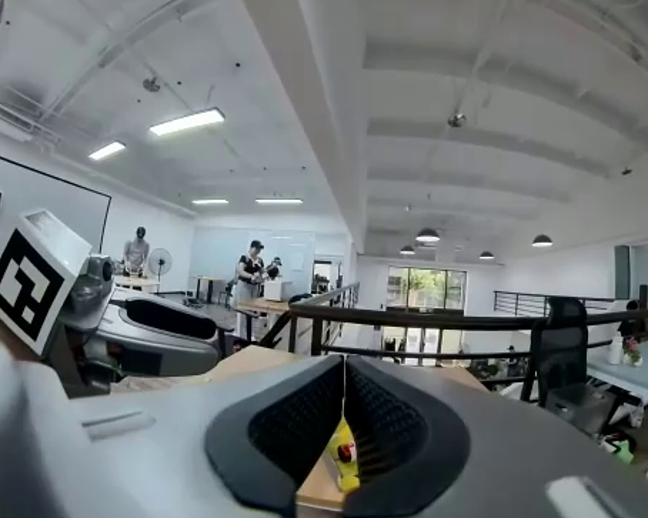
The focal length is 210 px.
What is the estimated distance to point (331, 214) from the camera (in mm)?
6145

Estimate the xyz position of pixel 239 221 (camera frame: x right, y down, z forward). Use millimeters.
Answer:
(-2633, -1134, 6462)

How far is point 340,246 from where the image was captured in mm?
6141

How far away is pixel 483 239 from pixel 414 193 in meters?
3.453

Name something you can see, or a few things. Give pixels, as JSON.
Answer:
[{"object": "bottle", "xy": [343, 448]}]

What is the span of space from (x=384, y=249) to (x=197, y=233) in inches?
242.45

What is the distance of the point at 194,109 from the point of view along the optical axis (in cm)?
306.3

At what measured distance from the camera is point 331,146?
1567 mm

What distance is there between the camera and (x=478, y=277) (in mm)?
6286

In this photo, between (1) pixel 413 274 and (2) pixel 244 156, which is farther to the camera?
(1) pixel 413 274

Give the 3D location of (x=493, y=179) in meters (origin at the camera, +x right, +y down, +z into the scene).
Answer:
(4.027, -1.947, 4.065)

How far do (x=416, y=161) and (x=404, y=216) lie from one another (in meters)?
2.422

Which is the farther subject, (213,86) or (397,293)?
(397,293)

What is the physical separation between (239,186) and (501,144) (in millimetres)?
6775

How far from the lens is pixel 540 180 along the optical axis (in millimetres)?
3448

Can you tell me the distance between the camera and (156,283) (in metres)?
5.617

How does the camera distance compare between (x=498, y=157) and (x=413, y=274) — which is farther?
(x=413, y=274)

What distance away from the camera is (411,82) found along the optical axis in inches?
88.28
